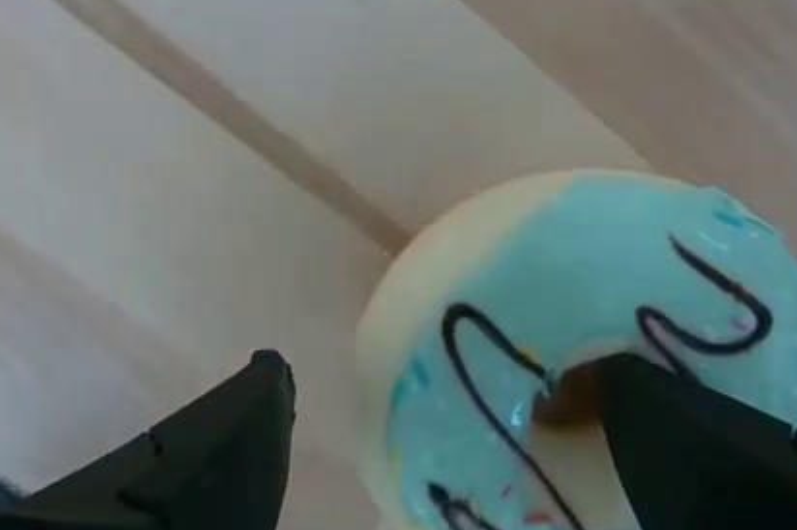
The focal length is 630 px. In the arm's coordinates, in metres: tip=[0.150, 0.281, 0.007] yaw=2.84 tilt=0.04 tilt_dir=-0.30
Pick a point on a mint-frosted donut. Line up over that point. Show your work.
Mint-frosted donut: at (619, 264)
Where the gripper would land: (450, 377)
Error right in the picture ≈ 0.024 m
Error up in the picture ≈ 0.023 m
Picture right, in the arm's axes = (cos(yaw), sin(yaw)) = (cos(2.84), sin(2.84)) = (-0.955, 0.297)
Picture up, in the arm's axes = (-sin(yaw), cos(yaw)) = (-0.297, -0.955)
Move = error right × picture right + error up × picture up = 0.024 × (-0.955, 0.297) + 0.023 × (-0.297, -0.955) = (-0.030, -0.015) m
New position = tip + move = (0.150, 0.281) + (-0.030, -0.015) = (0.120, 0.266) m
Distance to move = √((-0.030)² + (-0.015)²) = 0.034 m
Already lined up (within 0.02 m)? 0.034 ≥ 0.02, so no
